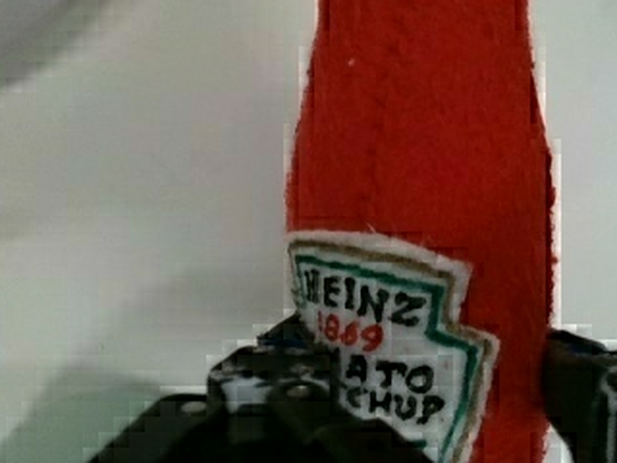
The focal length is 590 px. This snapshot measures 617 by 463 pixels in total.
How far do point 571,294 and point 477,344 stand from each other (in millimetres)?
117

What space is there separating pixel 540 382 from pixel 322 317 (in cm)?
5.5

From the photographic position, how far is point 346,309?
13.2 cm

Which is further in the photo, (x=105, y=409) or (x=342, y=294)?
(x=105, y=409)

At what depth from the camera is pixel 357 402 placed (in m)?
0.136

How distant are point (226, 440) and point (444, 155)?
2.71 inches

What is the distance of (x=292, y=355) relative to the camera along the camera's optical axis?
129 mm

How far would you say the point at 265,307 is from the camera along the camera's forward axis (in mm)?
235

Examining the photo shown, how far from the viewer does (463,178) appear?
12.3 cm

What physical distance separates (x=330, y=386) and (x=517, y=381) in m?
0.050

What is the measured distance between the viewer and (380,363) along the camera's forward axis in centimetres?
13.3

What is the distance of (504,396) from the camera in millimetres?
140

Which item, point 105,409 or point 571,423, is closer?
point 571,423

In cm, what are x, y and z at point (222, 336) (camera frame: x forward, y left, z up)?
(23.4, 3.4, -4.1)

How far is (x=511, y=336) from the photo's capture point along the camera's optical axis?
135 mm

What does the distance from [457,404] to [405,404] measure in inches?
0.48

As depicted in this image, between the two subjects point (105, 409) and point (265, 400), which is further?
point (105, 409)

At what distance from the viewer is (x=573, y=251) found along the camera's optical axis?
23.4cm

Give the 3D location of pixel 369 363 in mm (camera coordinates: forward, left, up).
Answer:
(134, -14, -30)

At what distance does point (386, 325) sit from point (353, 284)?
0.037 feet

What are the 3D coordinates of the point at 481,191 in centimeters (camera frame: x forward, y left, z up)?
(12.4, -3.6, 0.8)
